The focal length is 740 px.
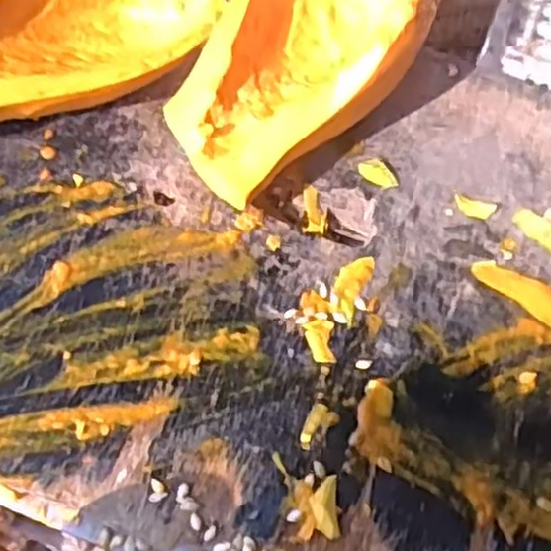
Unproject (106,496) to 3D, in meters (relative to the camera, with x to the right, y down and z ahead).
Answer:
(-0.118, 0.154, 0.503)

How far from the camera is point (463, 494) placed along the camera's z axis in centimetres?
53.8

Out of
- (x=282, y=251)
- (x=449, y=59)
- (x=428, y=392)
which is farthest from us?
(x=449, y=59)

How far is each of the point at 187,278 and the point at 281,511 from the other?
0.21 metres

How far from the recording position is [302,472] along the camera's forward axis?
53.0cm

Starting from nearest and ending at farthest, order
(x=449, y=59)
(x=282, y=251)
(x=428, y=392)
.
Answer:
1. (x=428, y=392)
2. (x=282, y=251)
3. (x=449, y=59)

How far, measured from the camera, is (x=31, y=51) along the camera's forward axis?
2.344 ft

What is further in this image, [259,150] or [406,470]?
[259,150]

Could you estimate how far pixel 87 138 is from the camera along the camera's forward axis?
0.70m

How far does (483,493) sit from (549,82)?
1.762ft

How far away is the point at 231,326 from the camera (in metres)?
0.59

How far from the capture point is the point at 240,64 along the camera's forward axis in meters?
0.71

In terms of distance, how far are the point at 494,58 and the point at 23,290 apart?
0.62 metres

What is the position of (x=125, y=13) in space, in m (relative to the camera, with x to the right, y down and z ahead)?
(-0.155, -0.270, 0.762)

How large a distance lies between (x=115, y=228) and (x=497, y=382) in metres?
0.34

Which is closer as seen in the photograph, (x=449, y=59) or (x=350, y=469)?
(x=350, y=469)

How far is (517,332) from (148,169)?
0.36 meters

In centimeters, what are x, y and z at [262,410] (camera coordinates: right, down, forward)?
(-1.0, 10.2, 55.5)

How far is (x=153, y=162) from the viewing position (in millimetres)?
692

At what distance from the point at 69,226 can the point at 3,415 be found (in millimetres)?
183

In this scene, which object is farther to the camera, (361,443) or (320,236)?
(320,236)

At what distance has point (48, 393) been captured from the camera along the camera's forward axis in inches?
21.29

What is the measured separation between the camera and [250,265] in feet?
2.09
